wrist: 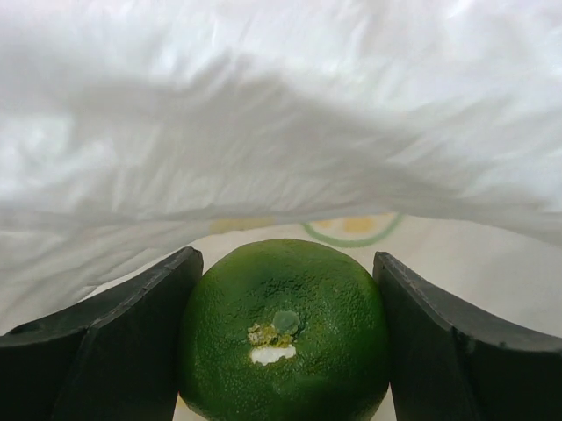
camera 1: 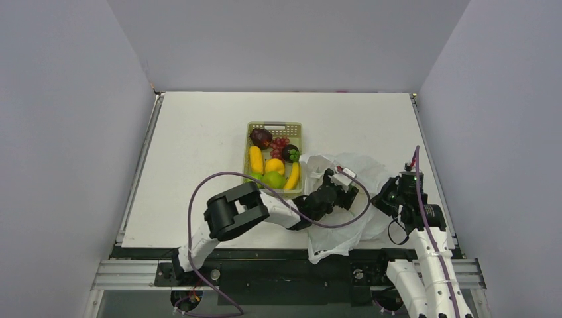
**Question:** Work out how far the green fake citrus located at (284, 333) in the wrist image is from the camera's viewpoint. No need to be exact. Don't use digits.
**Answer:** one hundred three millimetres

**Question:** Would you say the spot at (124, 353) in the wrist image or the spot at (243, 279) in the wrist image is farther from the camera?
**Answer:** the spot at (243, 279) in the wrist image

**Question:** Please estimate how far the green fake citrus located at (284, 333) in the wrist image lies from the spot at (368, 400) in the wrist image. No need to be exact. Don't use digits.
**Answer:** thirty millimetres

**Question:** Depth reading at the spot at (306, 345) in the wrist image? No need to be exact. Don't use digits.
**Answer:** one hundred one millimetres

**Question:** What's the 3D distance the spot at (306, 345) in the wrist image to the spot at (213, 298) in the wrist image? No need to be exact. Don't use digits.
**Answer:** thirty-one millimetres

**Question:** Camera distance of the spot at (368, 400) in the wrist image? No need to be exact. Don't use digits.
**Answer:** one hundred three millimetres

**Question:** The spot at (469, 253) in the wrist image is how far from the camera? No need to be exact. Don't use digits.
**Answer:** two hundred fourteen millimetres

